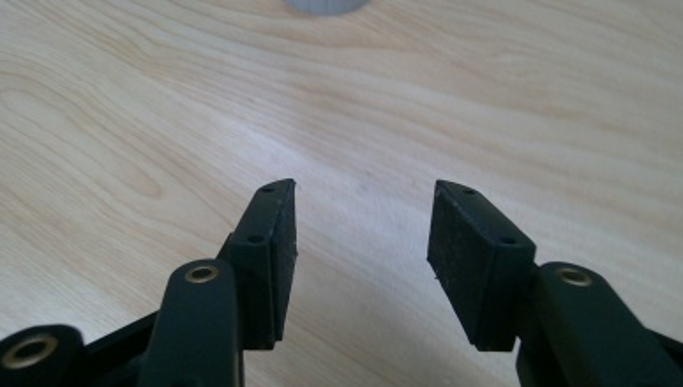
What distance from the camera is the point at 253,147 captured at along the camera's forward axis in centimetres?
17.2

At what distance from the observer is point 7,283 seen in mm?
142

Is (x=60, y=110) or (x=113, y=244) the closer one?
(x=113, y=244)

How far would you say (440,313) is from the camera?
145 mm

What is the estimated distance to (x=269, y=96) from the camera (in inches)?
7.29

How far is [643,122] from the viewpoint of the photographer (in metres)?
0.188

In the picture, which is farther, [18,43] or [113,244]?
[18,43]

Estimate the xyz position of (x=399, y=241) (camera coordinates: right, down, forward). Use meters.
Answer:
(0.024, 0.019, 0.156)

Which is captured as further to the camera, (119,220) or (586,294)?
(119,220)

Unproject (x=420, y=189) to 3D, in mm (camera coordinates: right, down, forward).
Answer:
(34, -2, 167)

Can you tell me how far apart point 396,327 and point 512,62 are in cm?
14.9

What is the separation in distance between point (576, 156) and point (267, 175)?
0.141m

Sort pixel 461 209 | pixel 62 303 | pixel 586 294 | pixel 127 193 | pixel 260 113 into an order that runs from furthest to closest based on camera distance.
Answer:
pixel 260 113 > pixel 127 193 > pixel 62 303 > pixel 461 209 > pixel 586 294

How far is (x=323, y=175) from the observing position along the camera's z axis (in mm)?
168

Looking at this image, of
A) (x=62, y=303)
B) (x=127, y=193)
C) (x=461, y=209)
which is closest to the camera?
(x=461, y=209)

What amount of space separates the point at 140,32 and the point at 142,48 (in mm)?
12

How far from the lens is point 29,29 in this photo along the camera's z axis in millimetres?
199

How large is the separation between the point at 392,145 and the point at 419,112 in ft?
0.078

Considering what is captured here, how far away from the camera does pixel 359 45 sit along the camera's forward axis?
0.202 metres

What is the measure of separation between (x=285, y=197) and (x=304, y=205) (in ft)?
0.222

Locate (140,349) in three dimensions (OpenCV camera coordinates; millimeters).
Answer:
(-35, 27, 65)

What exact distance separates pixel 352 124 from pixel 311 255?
65 mm

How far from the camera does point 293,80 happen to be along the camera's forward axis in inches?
7.49
